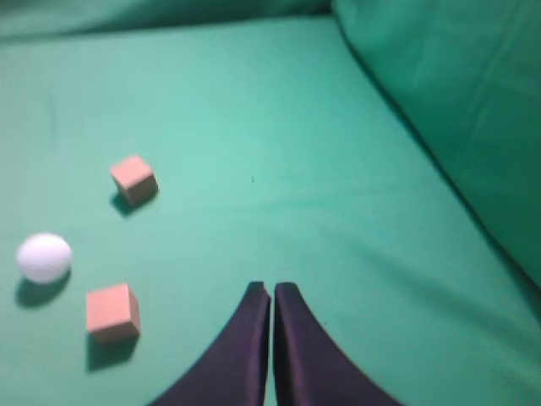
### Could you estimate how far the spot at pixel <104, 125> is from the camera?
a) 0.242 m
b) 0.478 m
b) 0.478 m

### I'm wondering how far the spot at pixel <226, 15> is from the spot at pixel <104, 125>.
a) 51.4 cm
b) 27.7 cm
b) 27.7 cm

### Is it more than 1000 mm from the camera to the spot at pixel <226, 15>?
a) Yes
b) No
b) No

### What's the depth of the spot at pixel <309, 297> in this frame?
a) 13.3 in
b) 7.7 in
a) 13.3 in

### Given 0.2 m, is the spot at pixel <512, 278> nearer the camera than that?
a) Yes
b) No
b) No

